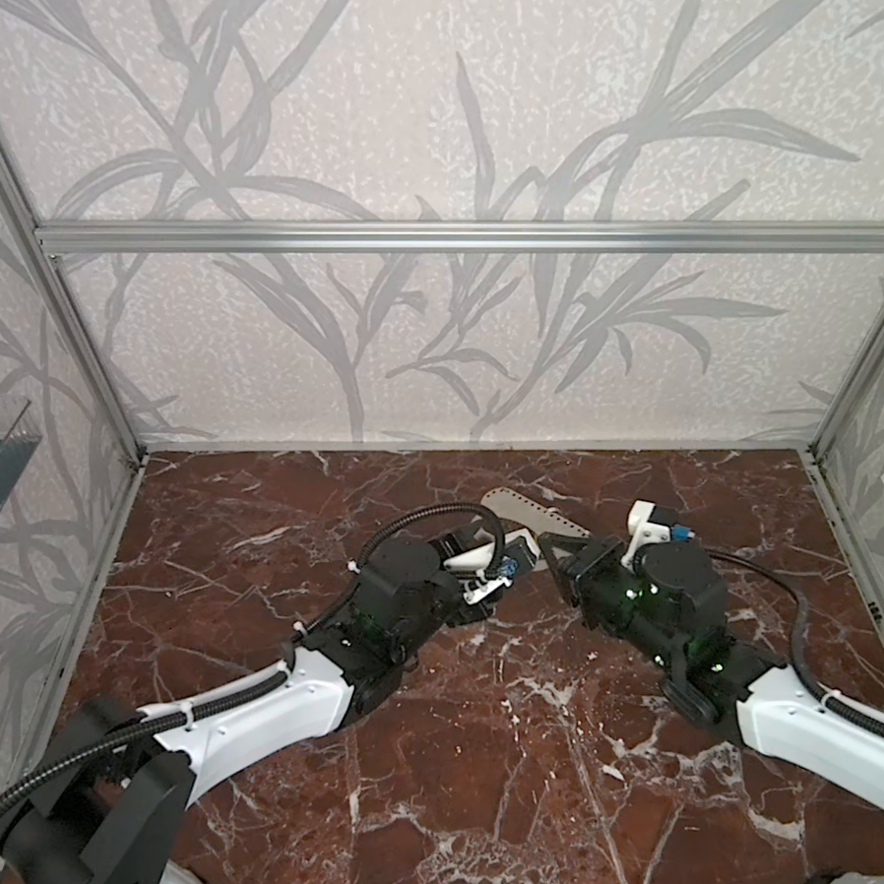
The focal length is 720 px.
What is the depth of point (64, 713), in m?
0.937
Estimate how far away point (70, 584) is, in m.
1.099
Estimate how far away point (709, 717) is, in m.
0.614
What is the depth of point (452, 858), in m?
0.823
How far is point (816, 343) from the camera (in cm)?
112.8
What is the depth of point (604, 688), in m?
0.961
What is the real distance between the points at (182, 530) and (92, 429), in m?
0.221
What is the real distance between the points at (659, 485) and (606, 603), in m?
0.535
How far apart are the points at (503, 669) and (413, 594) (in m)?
0.377
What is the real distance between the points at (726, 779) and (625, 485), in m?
0.485
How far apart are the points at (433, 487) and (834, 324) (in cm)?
66.7
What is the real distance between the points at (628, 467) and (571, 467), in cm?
9.7
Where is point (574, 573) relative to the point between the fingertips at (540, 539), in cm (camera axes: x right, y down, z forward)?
1.9, 2.9, -10.3
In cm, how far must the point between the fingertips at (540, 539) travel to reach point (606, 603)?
12.6
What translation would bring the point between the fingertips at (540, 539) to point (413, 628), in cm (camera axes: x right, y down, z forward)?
-13.7, 8.0, -11.7
